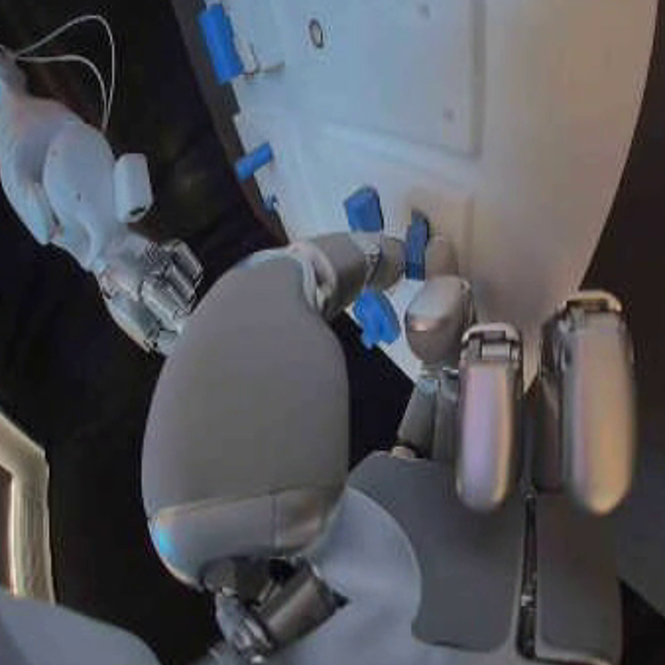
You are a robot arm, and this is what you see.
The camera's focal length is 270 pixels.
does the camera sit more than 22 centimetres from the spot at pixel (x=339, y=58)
no

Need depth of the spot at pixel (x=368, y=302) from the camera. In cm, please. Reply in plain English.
It's about 22.0 centimetres away.

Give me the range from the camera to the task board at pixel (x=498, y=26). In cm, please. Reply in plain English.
Roughly 4.4 centimetres.

